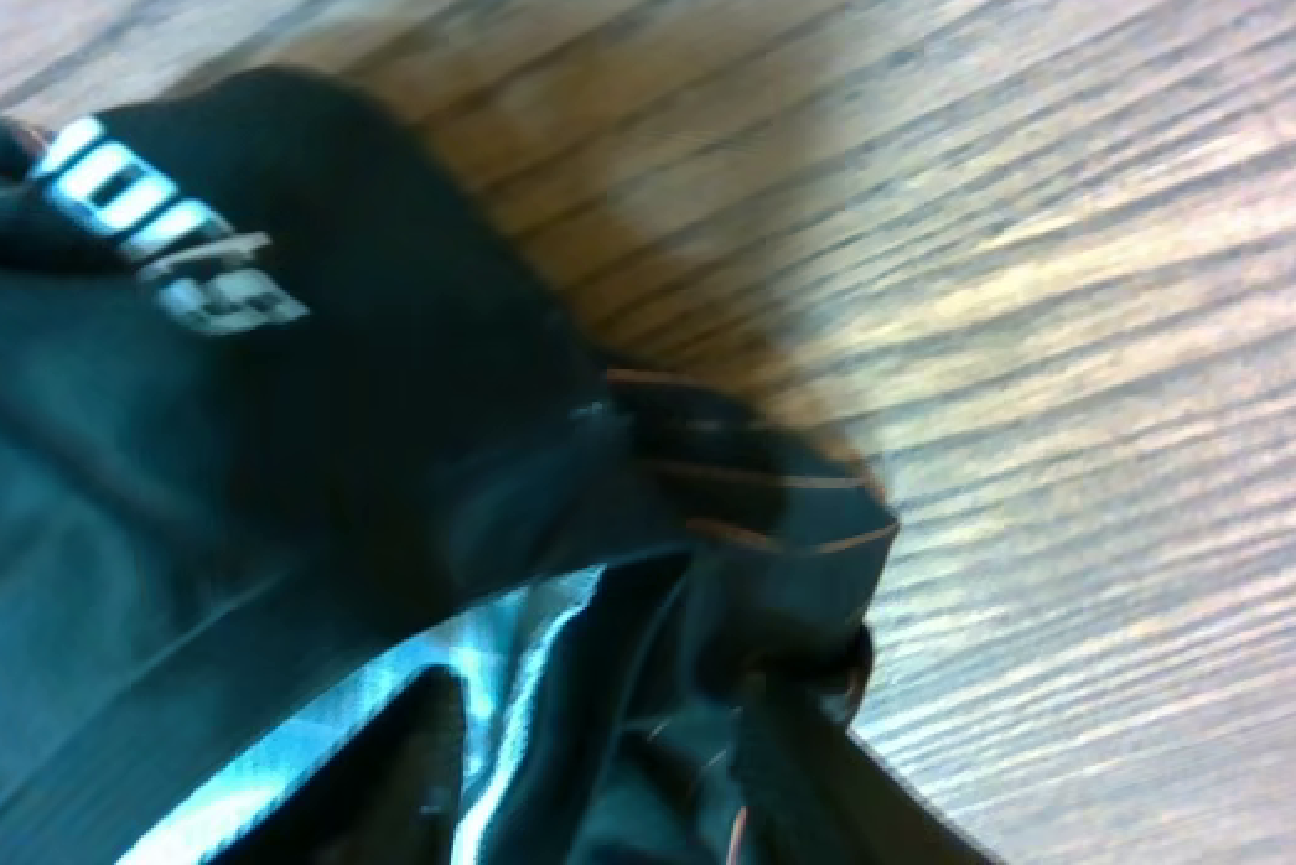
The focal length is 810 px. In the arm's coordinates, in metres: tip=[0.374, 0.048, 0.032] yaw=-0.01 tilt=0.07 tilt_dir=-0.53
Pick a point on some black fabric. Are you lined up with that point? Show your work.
Black fabric: pixel (152, 516)
Spot straight below the gripper: (585, 525)
Error right in the image ≈ -0.059 m
Error up in the image ≈ 0.012 m
Image right, in the arm's axes = (cos(yaw), sin(yaw)) = (cos(-0.01), sin(-0.01)) = (1.000, -0.010)
Image up, in the arm's axes = (-sin(yaw), cos(yaw)) = (0.010, 1.000)
Move = error right × image right + error up × image up = -0.059 × (1.000, -0.010) + 0.012 × (0.010, 1.000) = (-0.059, 0.013) m
New position = tip + move = (0.374, 0.048) + (-0.059, 0.013) = (0.315, 0.061) m
Length of the move = √((-0.059)² + 0.013²) = 0.060 m
Lined up (within 0.02 m)? 0.060 ≥ 0.02, so no
